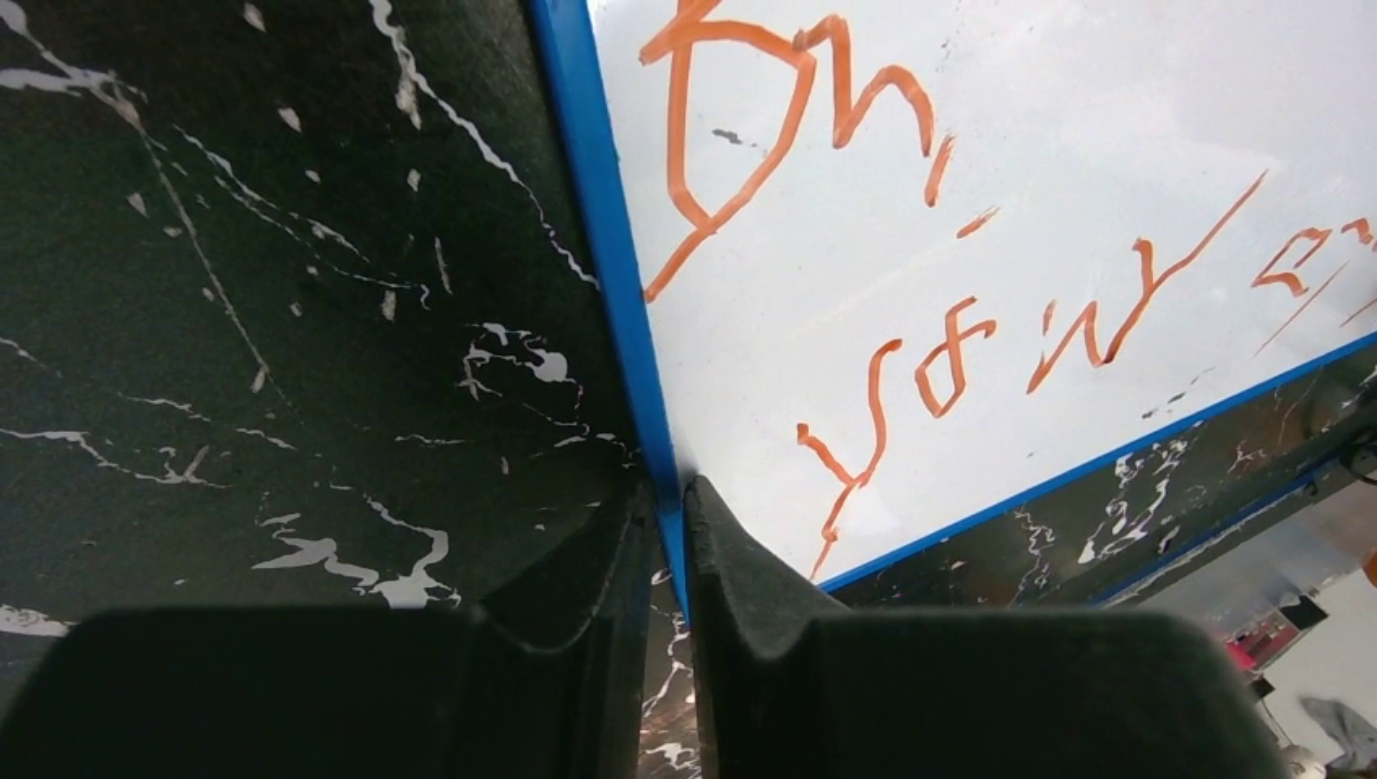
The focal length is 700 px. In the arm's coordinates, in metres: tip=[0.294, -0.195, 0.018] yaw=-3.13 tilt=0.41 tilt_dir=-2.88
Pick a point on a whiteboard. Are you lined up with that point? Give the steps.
Whiteboard: pixel (1001, 211)
Where the gripper would land: (663, 477)
Offset right in the image ≈ 0.068 m
Offset up in the image ≈ 0.050 m
Image right, in the arm's axes = (cos(yaw), sin(yaw)) = (cos(-3.13), sin(-3.13)) = (-1.000, -0.012)
Image up, in the arm's axes = (-sin(yaw), cos(yaw)) = (0.012, -1.000)
Move = offset right × image right + offset up × image up = 0.068 × (-1.000, -0.012) + 0.050 × (0.012, -1.000) = (-0.067, -0.051) m
New position = tip + move = (0.294, -0.195) + (-0.067, -0.051) = (0.227, -0.246) m
Length of the move = √((-0.067)² + (-0.051)²) = 0.084 m
Lined up (within 0.02 m)? 0.084 ≥ 0.02, so no
